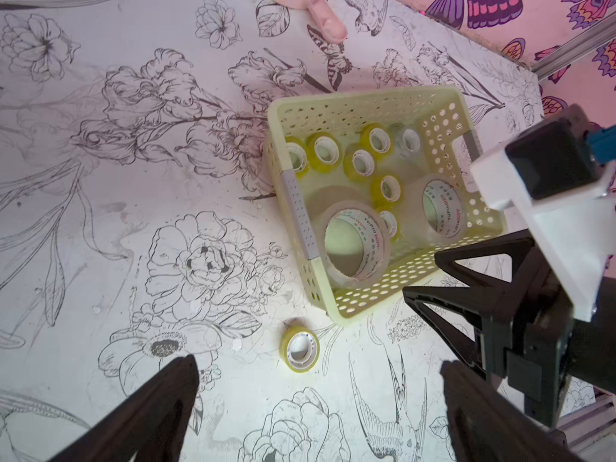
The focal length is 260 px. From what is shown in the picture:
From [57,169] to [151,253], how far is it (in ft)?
0.343

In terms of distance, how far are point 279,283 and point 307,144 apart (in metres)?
0.165

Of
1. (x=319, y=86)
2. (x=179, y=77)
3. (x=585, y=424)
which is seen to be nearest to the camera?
(x=179, y=77)

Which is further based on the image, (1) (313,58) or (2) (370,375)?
(1) (313,58)

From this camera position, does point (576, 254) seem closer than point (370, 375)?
Yes

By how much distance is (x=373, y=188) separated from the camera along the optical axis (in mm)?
363

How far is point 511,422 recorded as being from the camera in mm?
62

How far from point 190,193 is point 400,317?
302 millimetres

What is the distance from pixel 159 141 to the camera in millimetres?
277

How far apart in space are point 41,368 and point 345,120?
1.210ft

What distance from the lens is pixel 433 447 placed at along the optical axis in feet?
1.124

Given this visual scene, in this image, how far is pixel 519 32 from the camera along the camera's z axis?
0.551 meters

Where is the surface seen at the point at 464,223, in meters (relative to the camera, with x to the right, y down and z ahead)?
(0.222, -0.010, 0.359)

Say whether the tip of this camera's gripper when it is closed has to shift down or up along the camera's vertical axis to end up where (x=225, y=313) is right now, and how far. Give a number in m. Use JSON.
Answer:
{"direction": "down", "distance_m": 0.031}

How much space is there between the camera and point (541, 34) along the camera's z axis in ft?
1.840

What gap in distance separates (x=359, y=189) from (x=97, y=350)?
32.0 centimetres

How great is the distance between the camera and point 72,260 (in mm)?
236

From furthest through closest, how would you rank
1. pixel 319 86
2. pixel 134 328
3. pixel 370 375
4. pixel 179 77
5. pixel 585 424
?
pixel 585 424, pixel 319 86, pixel 370 375, pixel 179 77, pixel 134 328

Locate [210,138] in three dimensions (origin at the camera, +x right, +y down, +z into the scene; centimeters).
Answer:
(-11.0, -9.9, 29.7)

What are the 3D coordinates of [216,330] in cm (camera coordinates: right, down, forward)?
(-9.2, 9.4, 26.9)

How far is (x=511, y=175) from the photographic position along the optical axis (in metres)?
0.122

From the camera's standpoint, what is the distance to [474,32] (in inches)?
21.43

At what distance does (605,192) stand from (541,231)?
0.027 metres

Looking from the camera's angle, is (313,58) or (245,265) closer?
(245,265)

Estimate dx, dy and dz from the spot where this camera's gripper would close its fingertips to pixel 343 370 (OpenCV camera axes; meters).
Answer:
(0.040, 0.108, 0.217)

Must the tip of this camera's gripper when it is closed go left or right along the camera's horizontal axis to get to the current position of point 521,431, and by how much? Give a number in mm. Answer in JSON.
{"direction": "right", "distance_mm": 47}

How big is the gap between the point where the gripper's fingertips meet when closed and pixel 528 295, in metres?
0.129
